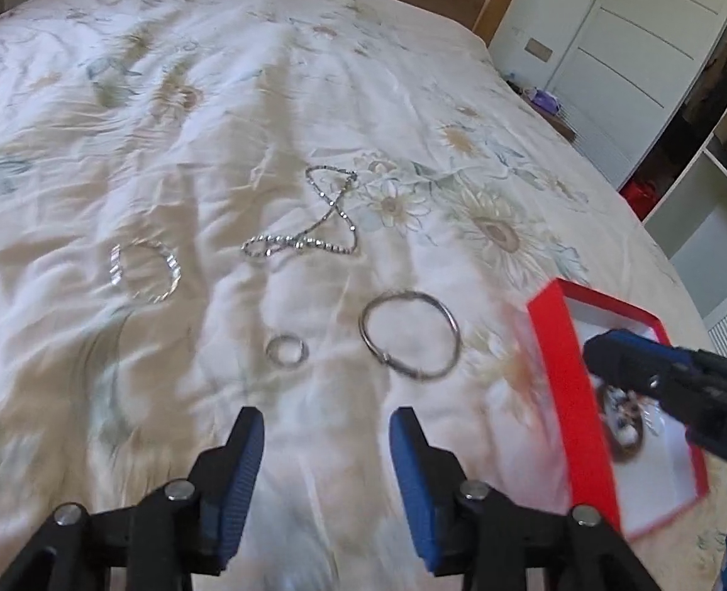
From the viewpoint of this photo, the point at (318,130) is 37.1 centimetres away.
In this image, the depth of the point at (477,321) is roughly 27.0 centimetres.
Taking depth into account, the point at (348,101) and the point at (477,321) are 33.0 centimetres apart.
The camera's distance to the point at (326,286) comes out to 24.6 centimetres.
The actual distance between the point at (326,286) and the point at (318,130) is close to 20.7 centimetres.
The distance from the camera to the point at (311,279) is 24.4 centimetres.
